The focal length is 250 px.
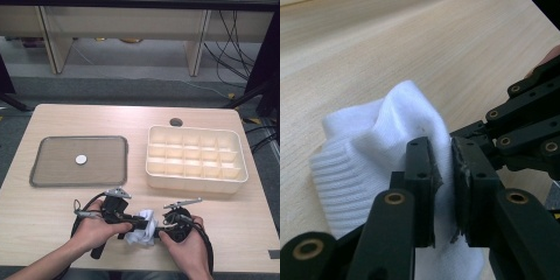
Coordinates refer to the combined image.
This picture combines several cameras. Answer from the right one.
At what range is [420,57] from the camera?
20.8 centimetres

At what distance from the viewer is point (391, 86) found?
0.18m

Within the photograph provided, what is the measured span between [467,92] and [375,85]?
84mm

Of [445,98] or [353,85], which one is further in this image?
[445,98]

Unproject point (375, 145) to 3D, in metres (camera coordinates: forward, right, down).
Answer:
(0.092, -0.016, 0.002)

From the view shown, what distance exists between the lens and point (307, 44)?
163mm

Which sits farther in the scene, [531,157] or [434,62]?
[434,62]

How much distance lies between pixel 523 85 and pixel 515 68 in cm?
13.7

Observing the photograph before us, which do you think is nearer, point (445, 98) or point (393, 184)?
point (393, 184)

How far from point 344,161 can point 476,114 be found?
146mm

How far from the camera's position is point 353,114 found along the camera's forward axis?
10.3 centimetres

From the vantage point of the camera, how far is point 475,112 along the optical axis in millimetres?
213

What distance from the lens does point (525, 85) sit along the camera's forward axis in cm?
14.6

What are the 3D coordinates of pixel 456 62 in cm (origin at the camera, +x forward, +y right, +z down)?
(22.8, 3.3, -7.0)

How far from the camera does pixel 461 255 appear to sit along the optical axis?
8.4 cm

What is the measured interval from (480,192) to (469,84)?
0.561ft

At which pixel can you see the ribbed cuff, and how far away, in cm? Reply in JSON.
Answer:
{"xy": [339, 177], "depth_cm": 9.1}

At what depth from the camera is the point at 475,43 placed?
25.2 centimetres
